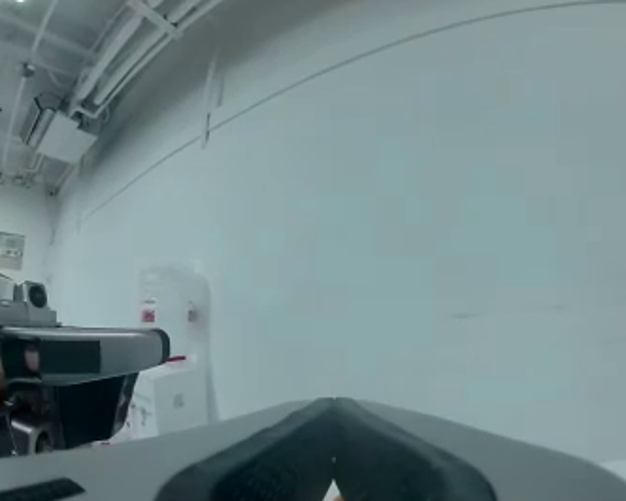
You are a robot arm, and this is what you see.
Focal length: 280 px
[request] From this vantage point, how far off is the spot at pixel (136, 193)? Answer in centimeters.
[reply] 207.3 cm
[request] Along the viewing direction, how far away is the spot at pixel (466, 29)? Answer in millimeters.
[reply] 843 mm
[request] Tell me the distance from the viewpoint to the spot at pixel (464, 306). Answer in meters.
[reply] 0.744 m
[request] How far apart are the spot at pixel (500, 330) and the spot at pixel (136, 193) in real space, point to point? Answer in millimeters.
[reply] 2459 mm
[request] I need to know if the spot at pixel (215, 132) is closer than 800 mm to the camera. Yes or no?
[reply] no
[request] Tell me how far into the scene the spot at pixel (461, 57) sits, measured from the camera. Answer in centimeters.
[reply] 84.5 cm
